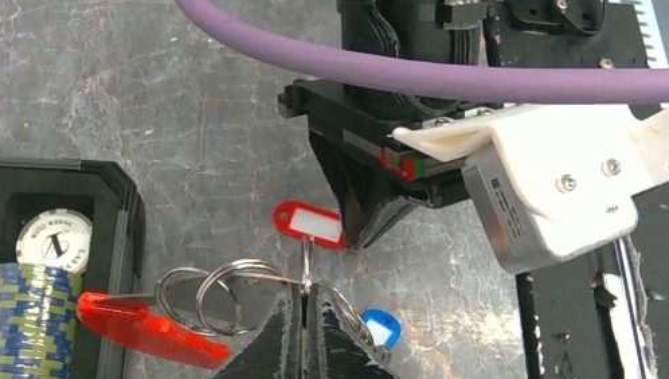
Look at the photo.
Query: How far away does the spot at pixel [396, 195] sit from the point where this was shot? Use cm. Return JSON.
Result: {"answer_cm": 24.4}
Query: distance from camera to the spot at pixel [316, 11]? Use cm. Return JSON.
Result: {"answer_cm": 41.9}
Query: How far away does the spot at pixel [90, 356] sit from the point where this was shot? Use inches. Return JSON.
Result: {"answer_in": 9.7}
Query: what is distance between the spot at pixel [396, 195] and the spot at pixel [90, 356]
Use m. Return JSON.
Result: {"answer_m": 0.150}
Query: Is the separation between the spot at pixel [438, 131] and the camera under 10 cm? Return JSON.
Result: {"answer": false}
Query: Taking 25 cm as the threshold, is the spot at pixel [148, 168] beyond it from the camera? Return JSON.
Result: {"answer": true}
